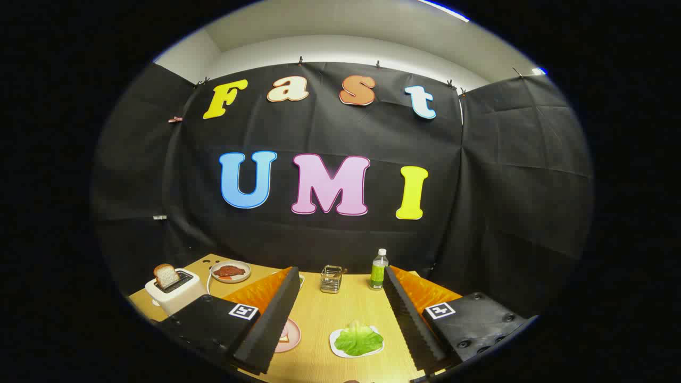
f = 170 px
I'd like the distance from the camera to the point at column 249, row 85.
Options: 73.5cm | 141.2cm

73.5cm

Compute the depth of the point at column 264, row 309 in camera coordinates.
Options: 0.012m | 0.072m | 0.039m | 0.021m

0.072m

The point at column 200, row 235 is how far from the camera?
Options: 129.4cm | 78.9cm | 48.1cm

78.9cm

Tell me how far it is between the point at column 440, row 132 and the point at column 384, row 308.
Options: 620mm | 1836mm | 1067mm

1067mm

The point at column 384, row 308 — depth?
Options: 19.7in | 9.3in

19.7in

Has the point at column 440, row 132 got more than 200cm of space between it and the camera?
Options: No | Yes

No

